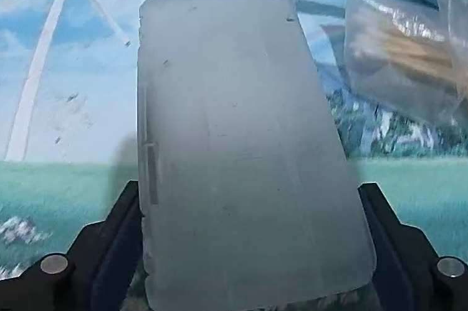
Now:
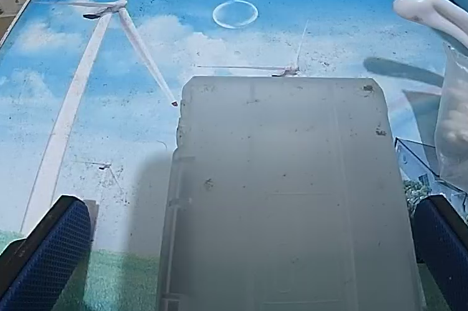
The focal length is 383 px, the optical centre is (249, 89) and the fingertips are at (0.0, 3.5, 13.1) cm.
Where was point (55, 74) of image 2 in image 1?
[25, 31]
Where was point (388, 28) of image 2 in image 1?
out of view
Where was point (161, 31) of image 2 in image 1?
out of view
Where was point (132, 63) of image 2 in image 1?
[91, 15]
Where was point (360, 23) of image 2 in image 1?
out of view
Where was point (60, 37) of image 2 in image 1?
[27, 0]
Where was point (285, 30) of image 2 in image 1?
out of view
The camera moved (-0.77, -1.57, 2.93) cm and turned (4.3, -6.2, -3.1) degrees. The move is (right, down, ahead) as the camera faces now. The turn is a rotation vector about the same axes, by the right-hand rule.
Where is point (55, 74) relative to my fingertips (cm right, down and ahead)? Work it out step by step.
In image 1: (25, 31)
Lens distortion: too large to triangulate
Depth ≈ 15.5 cm
Right of the camera ≈ -8.7 cm
Down from the camera ≈ -0.7 cm
Offset = (right, down, depth) - fingertips = (-8.7, -0.7, 15.5) - (0.0, 3.5, 13.1) = (-8.7, -4.2, 2.4) cm
Would closing now pinch that exact spot? no
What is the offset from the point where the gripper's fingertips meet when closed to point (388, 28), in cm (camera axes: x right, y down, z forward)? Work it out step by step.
In image 1: out of view, so can't triangulate
Depth ≈ 17.3 cm
Right of the camera ≈ 6.6 cm
Down from the camera ≈ -3.0 cm
Offset = (right, down, depth) - fingertips = (6.6, -3.0, 17.3) - (0.0, 3.5, 13.1) = (6.6, -6.5, 4.2) cm
Would closing now pinch that exact spot? no
